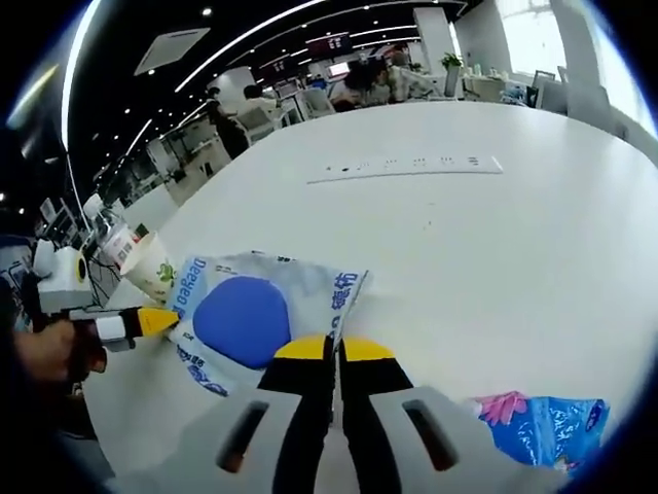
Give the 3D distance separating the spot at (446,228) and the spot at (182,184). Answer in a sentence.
The straight-line distance between the spot at (446,228) and the spot at (182,184) is 525.5 centimeters.
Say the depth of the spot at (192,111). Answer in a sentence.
In camera coordinates, the spot at (192,111) has a depth of 393.4 centimeters.
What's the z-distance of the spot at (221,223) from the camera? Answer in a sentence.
From the viewpoint of this photo, the spot at (221,223) is 33.0 centimeters away.
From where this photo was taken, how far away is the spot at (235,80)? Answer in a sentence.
The spot at (235,80) has a depth from the camera of 392.3 centimeters.
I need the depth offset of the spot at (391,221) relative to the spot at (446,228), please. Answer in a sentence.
The depth gap between the spot at (446,228) and the farther spot at (391,221) is 3.0 centimeters.
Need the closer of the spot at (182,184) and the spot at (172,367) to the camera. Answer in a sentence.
When the spot at (182,184) and the spot at (172,367) are compared by distance to the camera, the closer is the spot at (172,367).
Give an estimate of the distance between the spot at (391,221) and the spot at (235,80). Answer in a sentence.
The segment joining the spot at (391,221) and the spot at (235,80) has a length of 603.0 centimeters.
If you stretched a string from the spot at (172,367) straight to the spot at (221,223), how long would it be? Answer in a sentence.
The estimated distance from the spot at (221,223) to the spot at (172,367) is 24.5 centimeters.
